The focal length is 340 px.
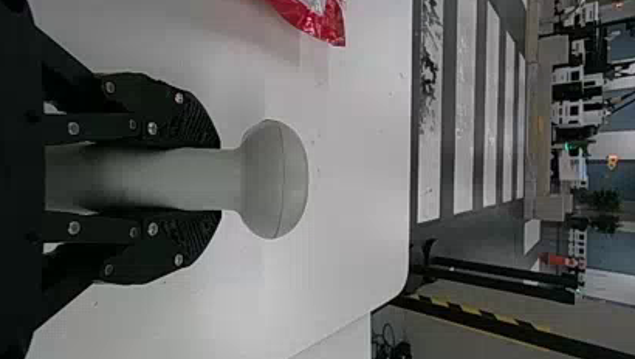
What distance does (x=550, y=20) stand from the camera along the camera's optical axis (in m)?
5.44

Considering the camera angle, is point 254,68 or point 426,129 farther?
point 426,129

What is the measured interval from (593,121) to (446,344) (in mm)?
8300

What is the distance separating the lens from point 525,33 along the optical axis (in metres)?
5.25

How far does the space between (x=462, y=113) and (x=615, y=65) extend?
28.605 ft

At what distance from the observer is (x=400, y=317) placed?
2139 mm

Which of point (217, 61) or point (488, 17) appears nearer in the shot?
point (217, 61)

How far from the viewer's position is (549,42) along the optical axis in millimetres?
5348

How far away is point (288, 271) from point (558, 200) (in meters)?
6.55

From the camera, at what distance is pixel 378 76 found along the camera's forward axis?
43.4cm

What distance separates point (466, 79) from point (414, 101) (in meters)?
1.19

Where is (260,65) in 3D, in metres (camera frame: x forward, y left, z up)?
(0.285, 0.048, 0.096)

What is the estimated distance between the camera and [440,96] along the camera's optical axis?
8.461 feet

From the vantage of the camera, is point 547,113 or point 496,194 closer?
point 496,194

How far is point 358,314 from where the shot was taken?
41.3cm

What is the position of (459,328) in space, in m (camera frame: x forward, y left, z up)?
(1.970, -0.840, -0.887)

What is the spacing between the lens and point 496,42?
12.638 ft

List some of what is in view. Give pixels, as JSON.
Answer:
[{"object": "scanner", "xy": [273, 180]}]
